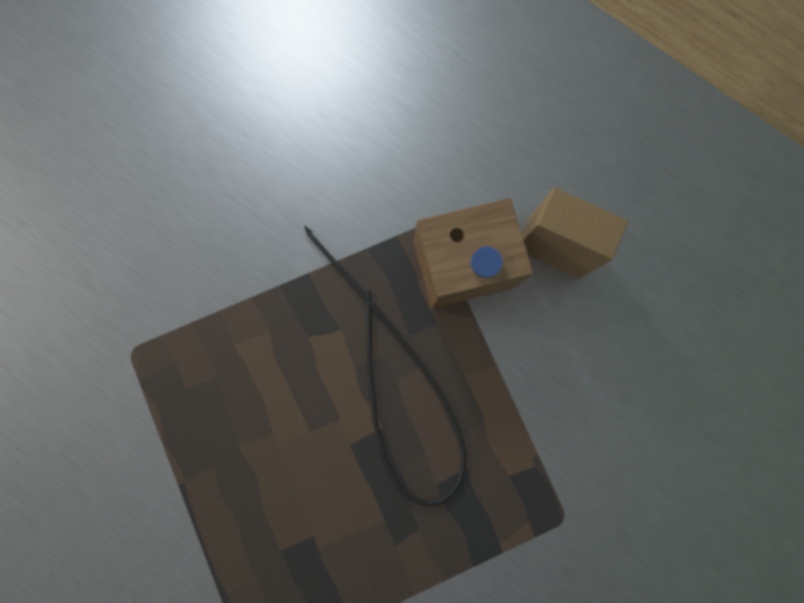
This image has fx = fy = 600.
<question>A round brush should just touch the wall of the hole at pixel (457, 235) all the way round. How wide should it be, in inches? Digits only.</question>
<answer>0.5</answer>
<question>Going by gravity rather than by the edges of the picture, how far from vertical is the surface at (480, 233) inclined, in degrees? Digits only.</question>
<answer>90</answer>
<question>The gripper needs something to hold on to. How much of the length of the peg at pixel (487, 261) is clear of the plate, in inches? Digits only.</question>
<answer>0.3</answer>
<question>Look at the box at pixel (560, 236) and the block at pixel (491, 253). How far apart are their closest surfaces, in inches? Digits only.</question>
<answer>0.4</answer>
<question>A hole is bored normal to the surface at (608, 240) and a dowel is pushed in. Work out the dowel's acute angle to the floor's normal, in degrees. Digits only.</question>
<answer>0</answer>
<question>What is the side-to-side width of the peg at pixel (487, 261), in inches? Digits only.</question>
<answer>1.0</answer>
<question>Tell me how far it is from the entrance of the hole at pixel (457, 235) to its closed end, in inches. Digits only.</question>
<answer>0.7</answer>
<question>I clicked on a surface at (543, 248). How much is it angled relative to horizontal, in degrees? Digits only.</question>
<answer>90</answer>
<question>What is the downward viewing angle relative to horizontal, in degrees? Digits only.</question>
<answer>81</answer>
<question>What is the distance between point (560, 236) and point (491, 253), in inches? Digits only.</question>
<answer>2.4</answer>
